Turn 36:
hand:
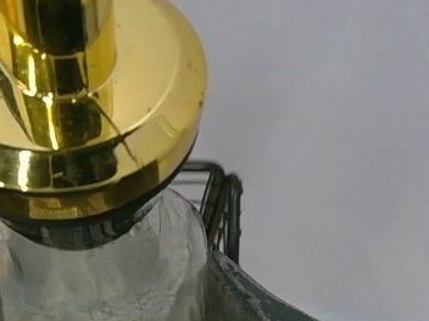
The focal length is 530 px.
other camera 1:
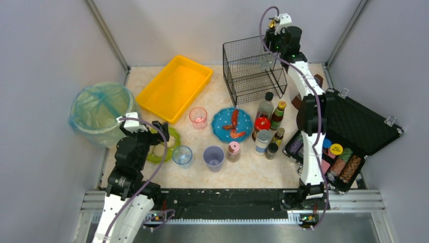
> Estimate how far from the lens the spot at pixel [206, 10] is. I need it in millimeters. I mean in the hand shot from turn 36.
189 mm.
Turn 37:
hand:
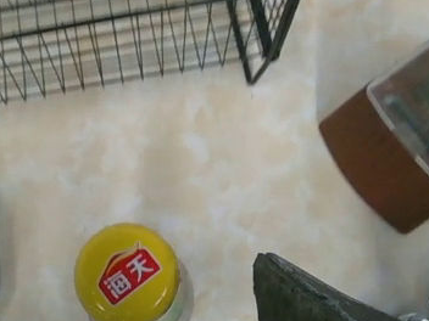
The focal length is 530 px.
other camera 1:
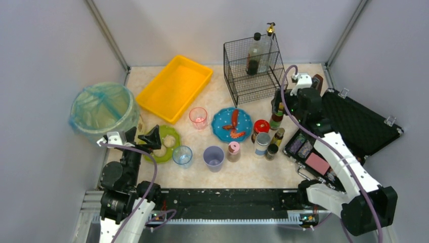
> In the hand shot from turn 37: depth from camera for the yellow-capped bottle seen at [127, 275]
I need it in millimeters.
158 mm.
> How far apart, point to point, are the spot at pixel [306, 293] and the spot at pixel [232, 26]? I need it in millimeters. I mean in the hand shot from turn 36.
220 mm.
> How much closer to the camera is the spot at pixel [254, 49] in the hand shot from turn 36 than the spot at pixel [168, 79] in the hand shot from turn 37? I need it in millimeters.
192 mm.
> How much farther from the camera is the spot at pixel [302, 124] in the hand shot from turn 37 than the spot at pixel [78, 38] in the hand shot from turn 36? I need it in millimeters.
328 mm.
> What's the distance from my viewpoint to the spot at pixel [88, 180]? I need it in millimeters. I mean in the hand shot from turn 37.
362 mm.
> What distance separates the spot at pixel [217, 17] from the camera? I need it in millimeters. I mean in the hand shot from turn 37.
410 mm.
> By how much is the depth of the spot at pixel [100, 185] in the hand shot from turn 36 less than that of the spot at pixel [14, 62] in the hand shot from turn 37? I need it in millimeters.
314 mm.
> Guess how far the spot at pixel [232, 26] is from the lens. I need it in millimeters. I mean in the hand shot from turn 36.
193 mm.
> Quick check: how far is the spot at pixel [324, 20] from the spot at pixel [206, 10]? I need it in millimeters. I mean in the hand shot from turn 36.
39 mm.
